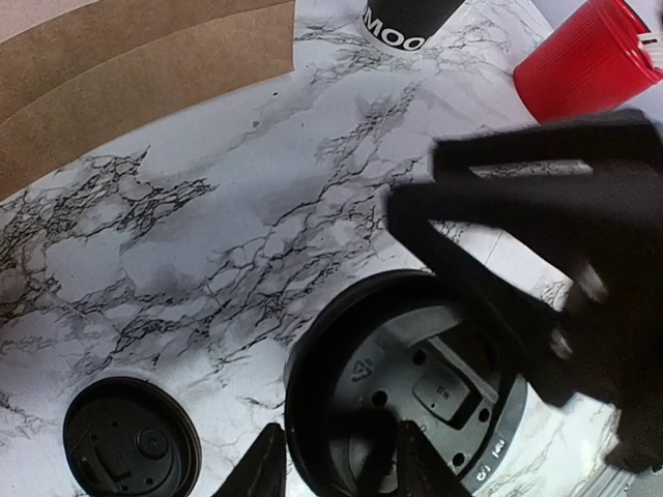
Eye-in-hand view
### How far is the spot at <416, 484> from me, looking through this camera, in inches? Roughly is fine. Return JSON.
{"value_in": 3}

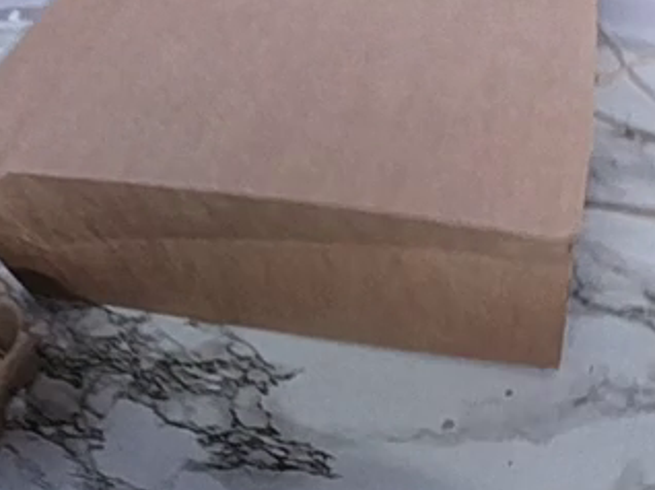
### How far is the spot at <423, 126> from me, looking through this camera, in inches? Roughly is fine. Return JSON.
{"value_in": 10}

